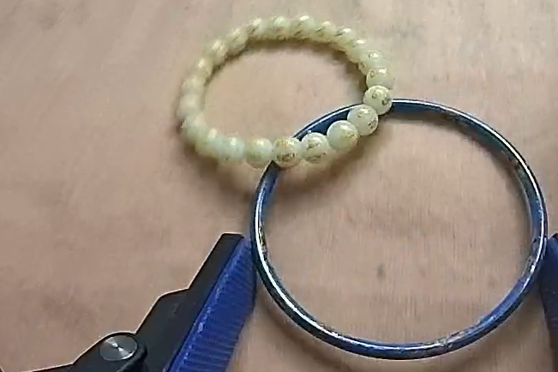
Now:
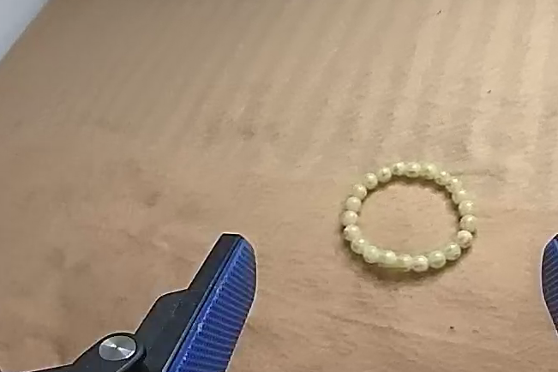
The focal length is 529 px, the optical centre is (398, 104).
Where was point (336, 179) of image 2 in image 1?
[167, 60]
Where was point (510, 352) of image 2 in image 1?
[487, 297]
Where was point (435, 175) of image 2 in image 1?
[313, 28]
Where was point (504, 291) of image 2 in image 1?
[451, 202]
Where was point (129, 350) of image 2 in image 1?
on the gripper
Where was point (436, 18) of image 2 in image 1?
out of view
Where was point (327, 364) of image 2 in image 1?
hidden
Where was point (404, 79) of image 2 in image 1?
out of view
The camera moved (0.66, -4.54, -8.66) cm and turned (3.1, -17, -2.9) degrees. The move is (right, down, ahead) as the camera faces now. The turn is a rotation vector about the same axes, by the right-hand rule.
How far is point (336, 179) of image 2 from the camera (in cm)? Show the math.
Same point in image 1: (167, 60)
Lens distortion: too large to triangulate
Estimated depth ≈ 26.2 cm
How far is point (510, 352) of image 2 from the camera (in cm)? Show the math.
Same point in image 1: (487, 297)
Lens distortion: too large to triangulate
Estimated depth ≈ 18.9 cm
